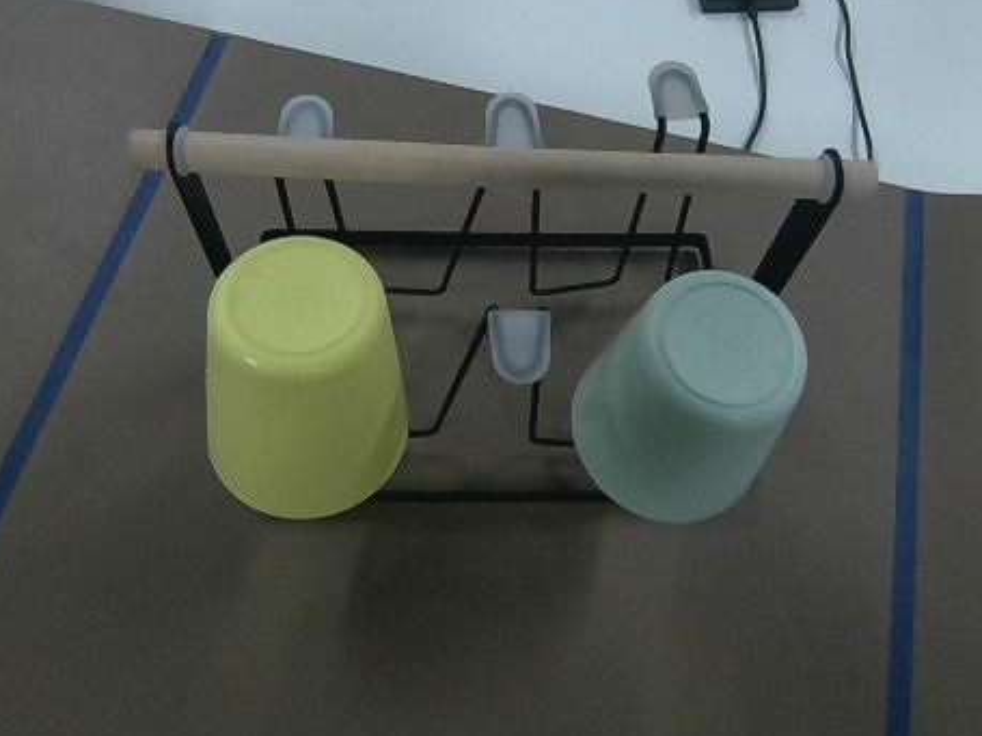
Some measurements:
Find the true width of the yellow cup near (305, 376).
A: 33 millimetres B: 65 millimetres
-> B
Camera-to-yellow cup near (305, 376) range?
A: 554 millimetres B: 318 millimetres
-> B
